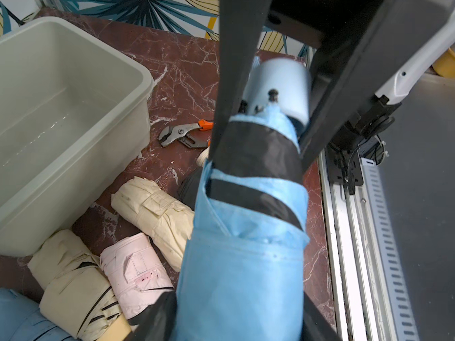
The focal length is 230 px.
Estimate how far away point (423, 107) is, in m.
0.603
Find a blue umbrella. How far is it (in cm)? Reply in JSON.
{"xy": [241, 267], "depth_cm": 6.8}
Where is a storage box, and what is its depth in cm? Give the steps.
Position in the image: (149, 85)
Edges: (31, 21), (31, 253)
Size in pixels = 253 − 21 = 232 px
Physical size ≈ 31.1 cm
Depth = focal length × physical size ÷ size in pixels = 230 × 31.1 ÷ 232 = 30.8 cm
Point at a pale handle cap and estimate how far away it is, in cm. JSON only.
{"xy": [282, 88], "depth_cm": 8.6}
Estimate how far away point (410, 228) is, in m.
0.438
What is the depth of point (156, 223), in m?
0.325
